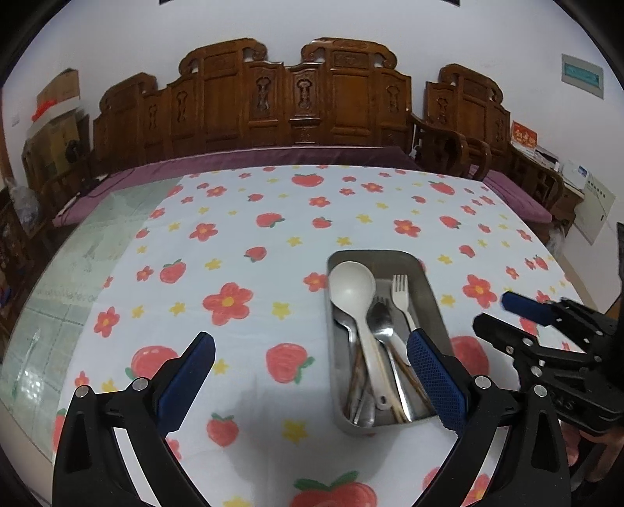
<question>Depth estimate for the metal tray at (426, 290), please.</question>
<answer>10.4 inches</answer>
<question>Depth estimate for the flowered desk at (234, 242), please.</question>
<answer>15.6 inches</answer>
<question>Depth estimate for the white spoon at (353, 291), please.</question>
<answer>10.8 inches</answer>
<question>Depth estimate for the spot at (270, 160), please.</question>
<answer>38.7 inches</answer>
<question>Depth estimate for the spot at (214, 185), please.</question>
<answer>22.3 inches</answer>
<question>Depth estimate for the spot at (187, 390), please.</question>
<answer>3.1 inches</answer>
